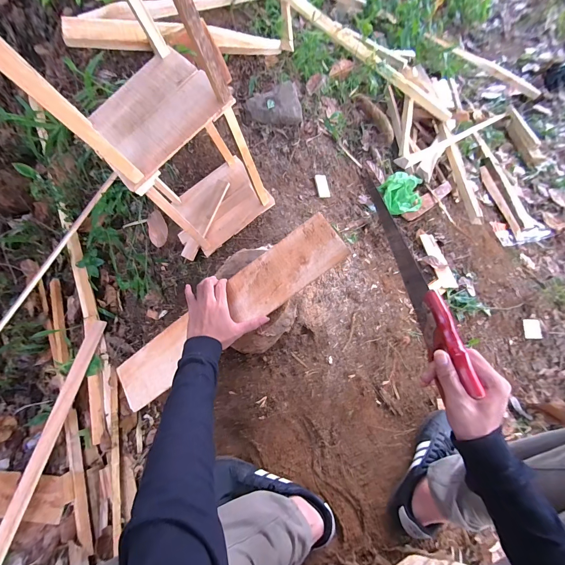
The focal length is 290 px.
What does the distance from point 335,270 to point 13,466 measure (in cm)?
107.6

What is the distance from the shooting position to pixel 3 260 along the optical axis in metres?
1.128

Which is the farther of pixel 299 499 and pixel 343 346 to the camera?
pixel 343 346

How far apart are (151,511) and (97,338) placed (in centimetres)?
74.9

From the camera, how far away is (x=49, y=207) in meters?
1.082

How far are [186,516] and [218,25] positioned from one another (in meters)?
1.285

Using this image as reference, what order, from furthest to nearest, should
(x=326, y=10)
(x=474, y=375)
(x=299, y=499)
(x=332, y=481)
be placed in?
(x=326, y=10) → (x=332, y=481) → (x=299, y=499) → (x=474, y=375)

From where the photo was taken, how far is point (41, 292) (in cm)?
107.4

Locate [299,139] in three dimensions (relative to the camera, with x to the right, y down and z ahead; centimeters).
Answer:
(5.3, -45.5, 92.7)

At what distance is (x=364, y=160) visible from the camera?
1067 millimetres

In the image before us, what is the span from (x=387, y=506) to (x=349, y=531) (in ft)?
0.335

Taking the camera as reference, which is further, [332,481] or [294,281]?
[332,481]

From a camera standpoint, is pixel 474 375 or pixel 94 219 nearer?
pixel 474 375

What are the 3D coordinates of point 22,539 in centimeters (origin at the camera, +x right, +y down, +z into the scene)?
(-66.4, 65.6, 74.3)

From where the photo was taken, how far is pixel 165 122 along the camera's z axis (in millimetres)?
529

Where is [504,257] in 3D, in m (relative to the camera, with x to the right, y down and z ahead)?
(0.776, -0.086, 1.019)

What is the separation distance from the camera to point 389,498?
64.2cm

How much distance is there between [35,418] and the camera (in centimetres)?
87.0

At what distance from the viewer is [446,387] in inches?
13.65

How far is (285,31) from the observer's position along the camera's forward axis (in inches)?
38.78

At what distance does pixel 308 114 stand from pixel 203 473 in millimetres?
1034

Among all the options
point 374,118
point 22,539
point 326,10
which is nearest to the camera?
point 22,539

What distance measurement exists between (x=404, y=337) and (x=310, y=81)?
88.5 cm
